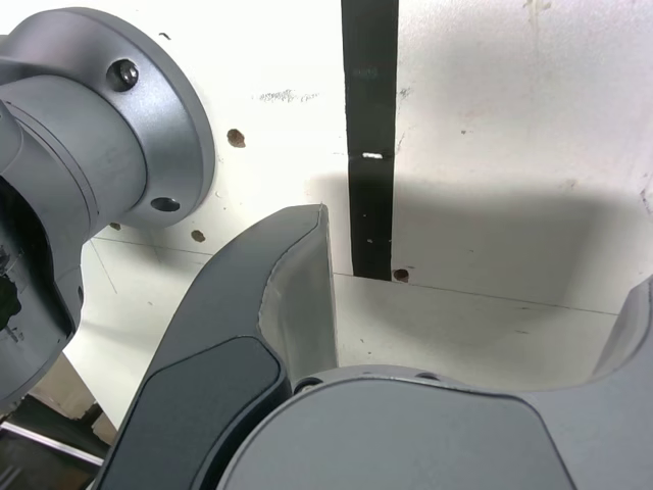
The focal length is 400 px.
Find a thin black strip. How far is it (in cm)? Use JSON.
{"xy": [368, 19], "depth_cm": 13.8}
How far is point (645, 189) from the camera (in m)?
0.145
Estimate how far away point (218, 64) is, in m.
0.162
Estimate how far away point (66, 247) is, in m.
0.159
